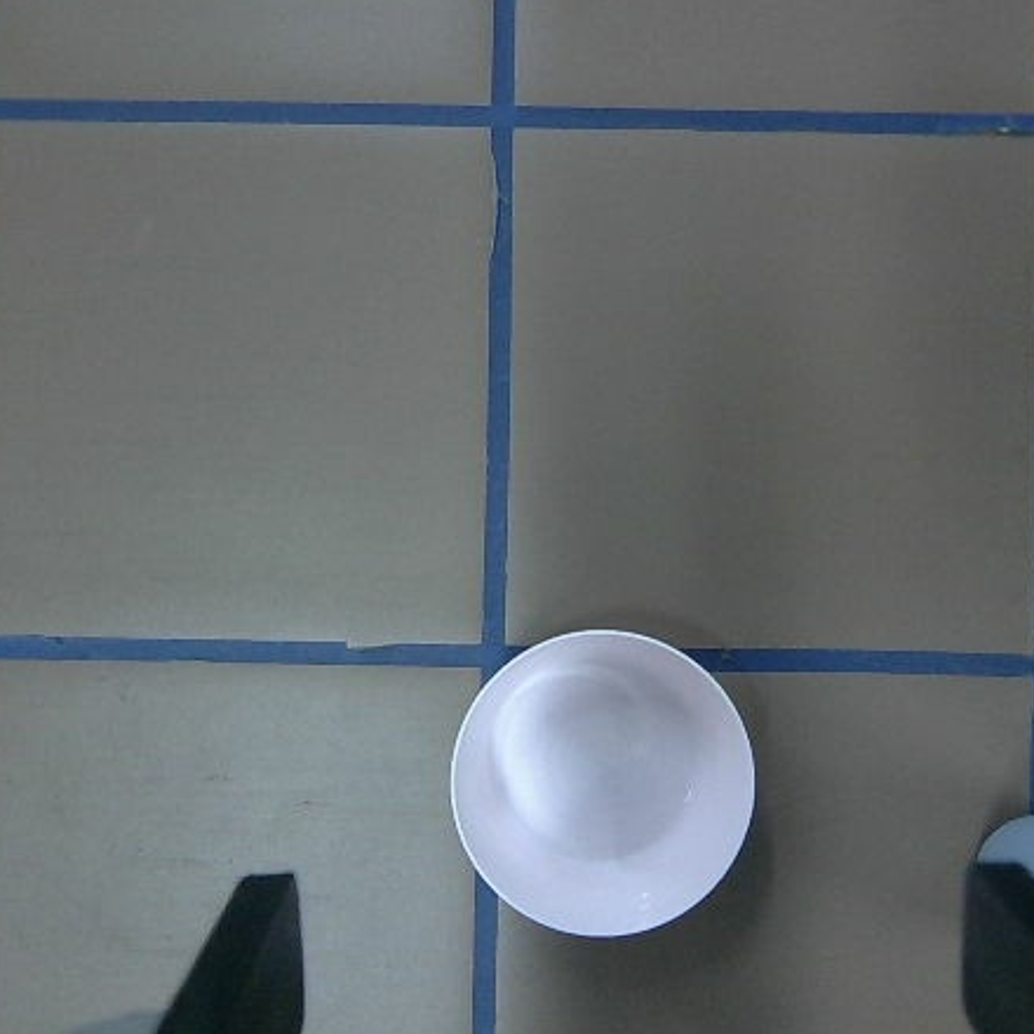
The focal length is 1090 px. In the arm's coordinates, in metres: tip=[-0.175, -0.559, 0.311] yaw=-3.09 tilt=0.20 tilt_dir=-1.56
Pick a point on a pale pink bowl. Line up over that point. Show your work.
Pale pink bowl: pixel (602, 781)
Where the gripper would land: (571, 697)
Offset right in the picture ~ 0.012 m
Offset up in the picture ~ -0.036 m
Picture right, in the arm's axes = (cos(yaw), sin(yaw)) = (cos(-3.09), sin(-3.09)) = (-0.999, -0.052)
Picture up, in the arm's axes = (-sin(yaw), cos(yaw)) = (0.052, -0.999)
Move = offset right * picture right + offset up * picture up = 0.012 * (-0.999, -0.052) + (-0.036) * (0.052, -0.999) = (-0.014, 0.035) m
Goal = tip + move = (-0.175, -0.559) + (-0.014, 0.035) = (-0.189, -0.524) m
Distance to move = sqrt((-0.014)**2 + 0.035**2) = 0.038 m
Lined up already (within 0.02 m)? 0.038 >= 0.02, so no
